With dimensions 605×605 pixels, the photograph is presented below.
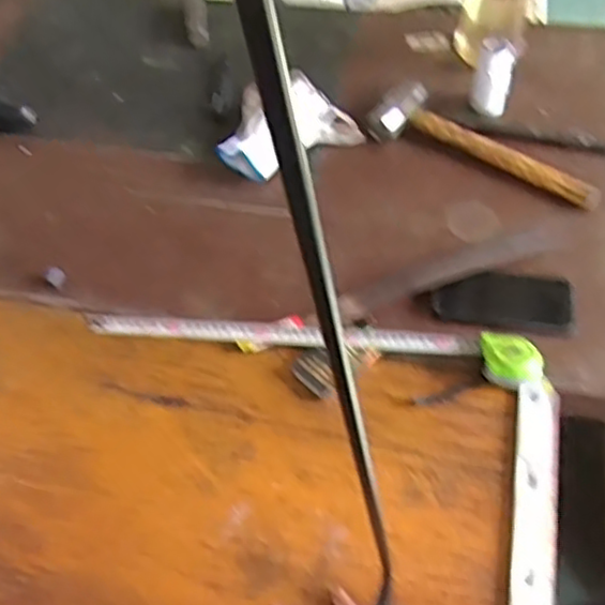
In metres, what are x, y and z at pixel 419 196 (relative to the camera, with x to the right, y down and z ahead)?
(0.155, -0.141, 0.954)

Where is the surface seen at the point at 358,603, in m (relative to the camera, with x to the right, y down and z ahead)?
(0.050, 0.272, 0.657)

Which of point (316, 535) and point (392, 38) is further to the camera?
point (392, 38)

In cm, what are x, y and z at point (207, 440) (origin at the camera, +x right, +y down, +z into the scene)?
(-9.9, 14.4, 75.5)

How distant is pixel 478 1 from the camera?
103.1cm

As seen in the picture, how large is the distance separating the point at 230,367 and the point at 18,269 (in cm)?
30.7

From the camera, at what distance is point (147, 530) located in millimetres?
705

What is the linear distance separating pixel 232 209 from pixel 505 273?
0.362m

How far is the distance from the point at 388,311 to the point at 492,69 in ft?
1.307

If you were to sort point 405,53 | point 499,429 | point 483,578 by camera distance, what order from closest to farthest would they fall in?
1. point 483,578
2. point 499,429
3. point 405,53

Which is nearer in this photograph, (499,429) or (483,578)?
(483,578)

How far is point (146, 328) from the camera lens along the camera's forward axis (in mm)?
816

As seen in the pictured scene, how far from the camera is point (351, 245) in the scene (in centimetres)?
92.5

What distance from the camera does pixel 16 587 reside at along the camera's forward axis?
26.66 inches

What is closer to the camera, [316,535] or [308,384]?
[316,535]

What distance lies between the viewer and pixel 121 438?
0.759 m

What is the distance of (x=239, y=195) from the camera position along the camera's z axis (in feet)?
3.186

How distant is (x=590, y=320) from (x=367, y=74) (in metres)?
0.556

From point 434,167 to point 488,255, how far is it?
17.3 cm

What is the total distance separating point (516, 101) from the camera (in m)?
1.056

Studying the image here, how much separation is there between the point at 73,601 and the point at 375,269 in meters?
0.491

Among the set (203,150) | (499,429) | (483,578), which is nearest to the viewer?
(483,578)

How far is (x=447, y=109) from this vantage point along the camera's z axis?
3.622 feet
